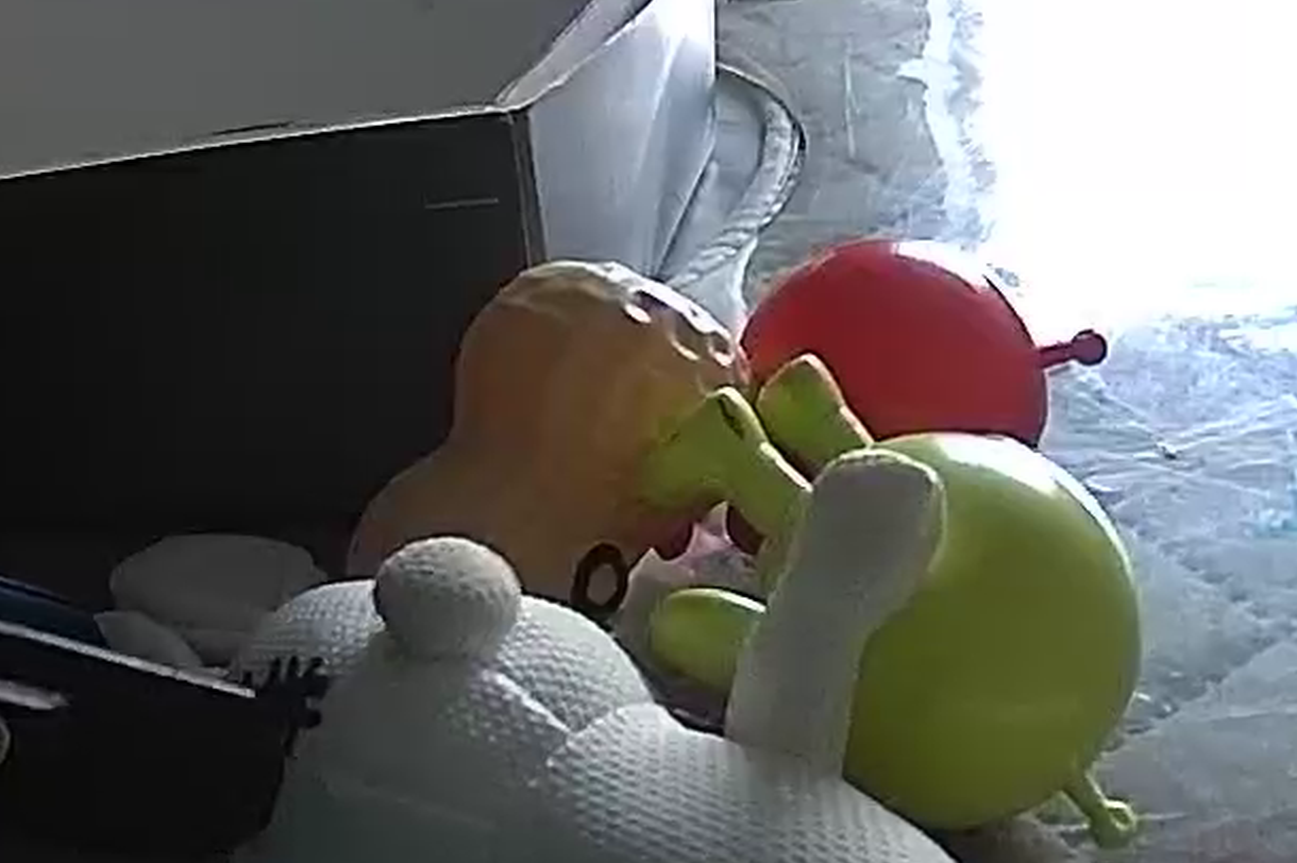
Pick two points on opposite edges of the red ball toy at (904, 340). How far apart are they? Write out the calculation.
Actual span ≈ 4.4 cm
Edges: (781, 283), (1047, 407)
Apparent span = sqrt((1047 - 781)^2 + (407 - 283)^2) = 293 px
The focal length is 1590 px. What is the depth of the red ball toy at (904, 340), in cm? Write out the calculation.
Depth = focal length * actual span / apparent span = 1590 * 4.4 / 293 = 23.9 cm
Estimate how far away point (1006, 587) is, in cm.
17.9
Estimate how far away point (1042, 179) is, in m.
0.379
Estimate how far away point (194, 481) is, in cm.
26.7
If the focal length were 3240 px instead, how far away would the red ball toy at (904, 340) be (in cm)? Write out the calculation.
Depth = focal length * actual span / apparent span = 3240 * 4.4 / 293 = 48.7 cm
